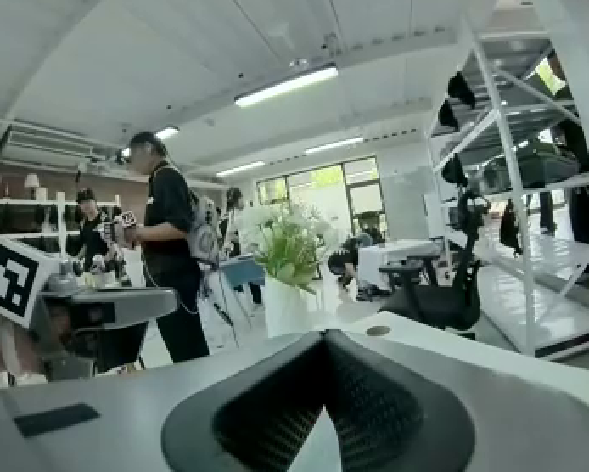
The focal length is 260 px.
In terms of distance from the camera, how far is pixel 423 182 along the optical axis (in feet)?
15.169

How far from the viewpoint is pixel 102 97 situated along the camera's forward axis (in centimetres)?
251.6

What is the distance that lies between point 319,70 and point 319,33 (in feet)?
1.324

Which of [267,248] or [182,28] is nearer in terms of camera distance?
[267,248]

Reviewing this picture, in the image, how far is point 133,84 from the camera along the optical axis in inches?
95.94

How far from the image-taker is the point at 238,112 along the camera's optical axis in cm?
359.1

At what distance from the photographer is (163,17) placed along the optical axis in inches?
63.72

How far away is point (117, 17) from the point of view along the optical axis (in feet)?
4.831

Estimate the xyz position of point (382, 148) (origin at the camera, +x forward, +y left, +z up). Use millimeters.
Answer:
(4585, -1696, 1681)

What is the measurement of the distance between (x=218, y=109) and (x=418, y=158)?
12.122 feet

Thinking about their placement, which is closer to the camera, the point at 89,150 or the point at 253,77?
the point at 253,77

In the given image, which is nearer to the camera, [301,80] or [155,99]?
[301,80]

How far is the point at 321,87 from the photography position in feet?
10.368

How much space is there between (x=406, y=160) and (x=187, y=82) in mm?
3957

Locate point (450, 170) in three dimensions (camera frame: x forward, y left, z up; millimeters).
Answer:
(1797, -1253, 510)

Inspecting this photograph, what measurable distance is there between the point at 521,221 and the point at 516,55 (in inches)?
41.31

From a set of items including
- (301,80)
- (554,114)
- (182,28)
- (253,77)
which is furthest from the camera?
(253,77)

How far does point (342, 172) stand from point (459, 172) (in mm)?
3116

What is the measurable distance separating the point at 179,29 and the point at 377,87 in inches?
107.44

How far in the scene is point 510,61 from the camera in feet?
3.434

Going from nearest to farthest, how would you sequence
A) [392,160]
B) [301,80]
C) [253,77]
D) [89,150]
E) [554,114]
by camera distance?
1. [554,114]
2. [301,80]
3. [253,77]
4. [89,150]
5. [392,160]

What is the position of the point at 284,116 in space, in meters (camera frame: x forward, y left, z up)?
(3.922, 0.195, 1.943)

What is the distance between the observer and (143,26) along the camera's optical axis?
5.425 ft
